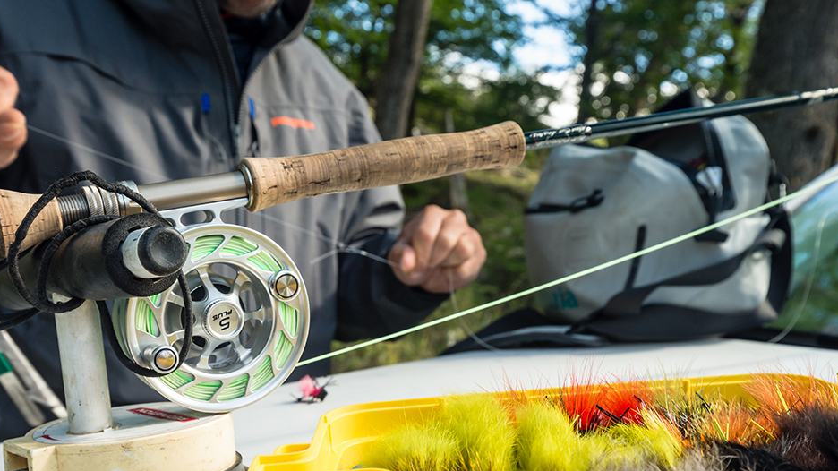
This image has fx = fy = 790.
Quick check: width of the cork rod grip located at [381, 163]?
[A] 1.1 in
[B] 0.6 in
A
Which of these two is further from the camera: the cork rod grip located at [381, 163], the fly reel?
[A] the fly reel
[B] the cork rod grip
B
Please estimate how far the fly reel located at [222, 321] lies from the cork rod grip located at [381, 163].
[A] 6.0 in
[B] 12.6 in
A
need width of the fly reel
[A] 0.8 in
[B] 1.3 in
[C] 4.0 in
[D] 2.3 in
C
